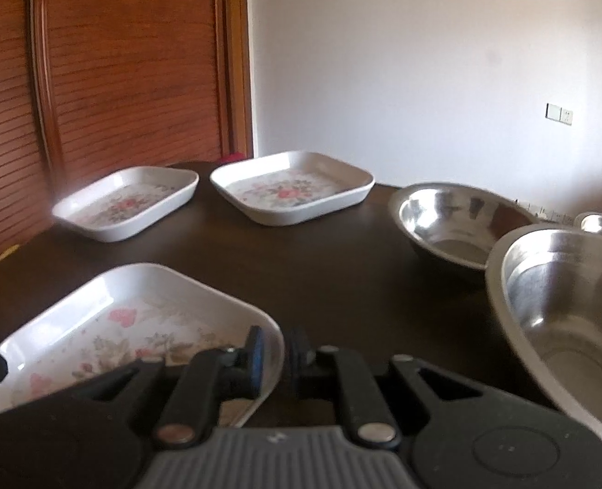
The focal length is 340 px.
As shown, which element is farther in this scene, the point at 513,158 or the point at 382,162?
the point at 382,162

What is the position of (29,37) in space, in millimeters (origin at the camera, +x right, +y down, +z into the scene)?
(-600, -481, 475)

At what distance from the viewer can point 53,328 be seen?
0.480 ft

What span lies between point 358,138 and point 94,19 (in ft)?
5.208

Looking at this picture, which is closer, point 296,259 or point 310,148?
point 296,259

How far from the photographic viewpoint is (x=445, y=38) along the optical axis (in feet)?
4.743

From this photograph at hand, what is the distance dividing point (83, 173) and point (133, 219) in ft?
2.025

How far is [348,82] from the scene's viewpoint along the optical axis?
5.935ft

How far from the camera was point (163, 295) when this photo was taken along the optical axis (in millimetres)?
176

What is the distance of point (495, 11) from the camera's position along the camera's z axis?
4.061 ft

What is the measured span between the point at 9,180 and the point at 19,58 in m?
0.287

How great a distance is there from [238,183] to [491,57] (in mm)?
1717

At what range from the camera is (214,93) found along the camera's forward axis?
1.097m

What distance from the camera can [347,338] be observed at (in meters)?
0.190

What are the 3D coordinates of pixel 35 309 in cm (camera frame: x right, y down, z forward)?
(-20.3, 4.9, 20.1)

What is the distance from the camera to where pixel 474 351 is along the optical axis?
0.579 feet

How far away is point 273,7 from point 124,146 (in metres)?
1.560

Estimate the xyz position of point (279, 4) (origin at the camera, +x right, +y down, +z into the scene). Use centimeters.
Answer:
(-10.4, -147.8, 173.0)

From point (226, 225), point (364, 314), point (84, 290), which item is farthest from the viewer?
point (226, 225)

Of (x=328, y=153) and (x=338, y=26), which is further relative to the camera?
(x=328, y=153)

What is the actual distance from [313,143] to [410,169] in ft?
2.045

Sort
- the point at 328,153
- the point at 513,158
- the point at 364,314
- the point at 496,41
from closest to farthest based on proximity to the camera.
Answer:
the point at 364,314 < the point at 496,41 < the point at 513,158 < the point at 328,153

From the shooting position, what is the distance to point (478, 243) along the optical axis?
0.257 meters
